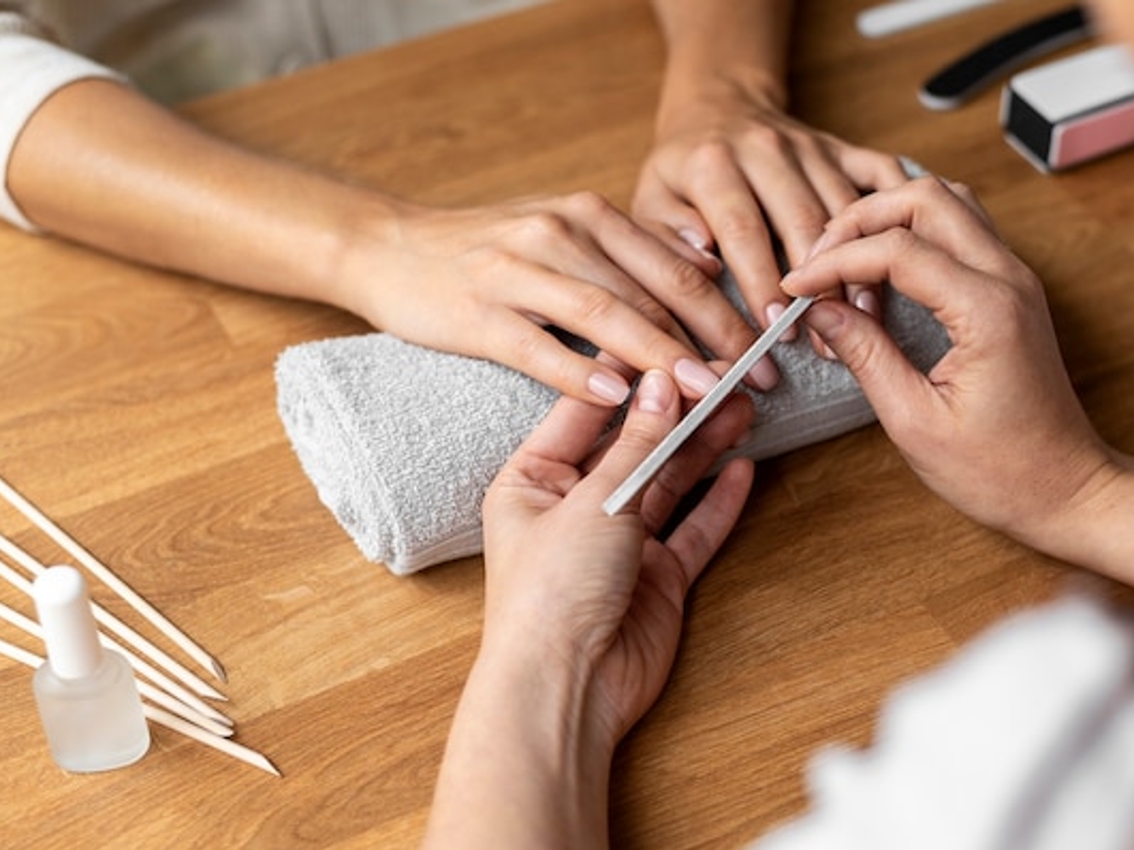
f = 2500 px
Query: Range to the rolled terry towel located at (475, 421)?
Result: 36.8 inches
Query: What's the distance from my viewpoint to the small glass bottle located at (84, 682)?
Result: 33.4 inches
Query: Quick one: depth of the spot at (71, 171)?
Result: 41.8 inches
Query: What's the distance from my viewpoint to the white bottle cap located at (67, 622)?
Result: 32.8 inches
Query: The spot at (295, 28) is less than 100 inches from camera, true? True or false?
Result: True
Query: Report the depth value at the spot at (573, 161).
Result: 44.0 inches
